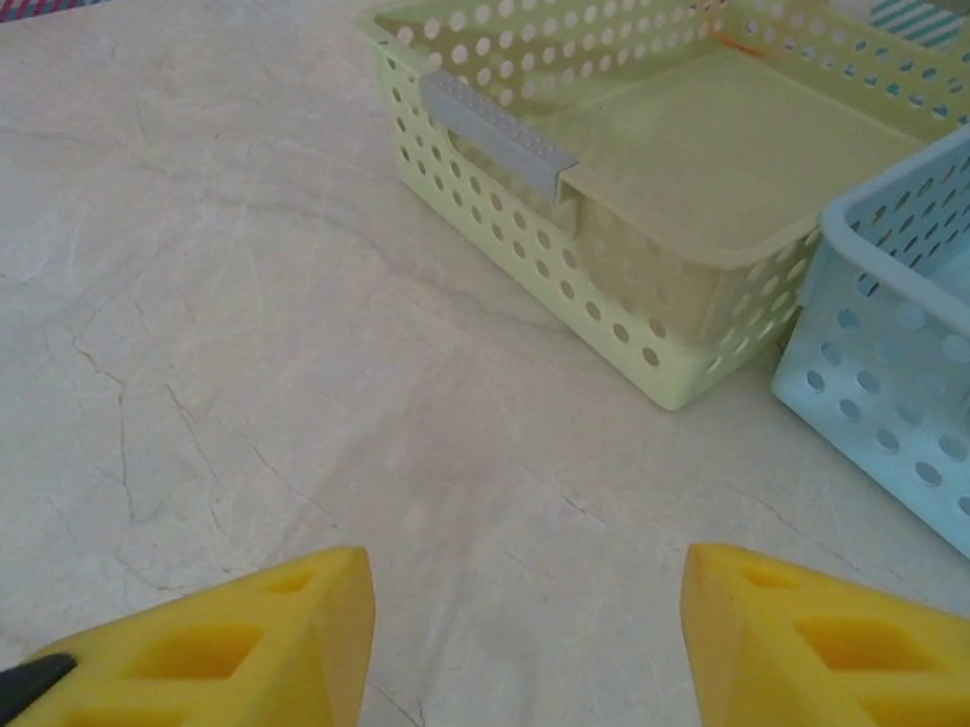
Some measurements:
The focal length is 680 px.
In comparison with the blue basket located at (932, 347), is the yellow basket located at (637, 122) positioned left or right in the photo?
1. right
2. left
2. left
The blue basket located at (932, 347) remains still. In the picture, must the yellow basket located at (637, 122) travel down or up to get to it?
1. up
2. down
2. down
Would carrying the yellow basket located at (637, 122) to the blue basket located at (932, 347) move it farther from the camera or closer to the camera?
1. closer
2. farther
1. closer
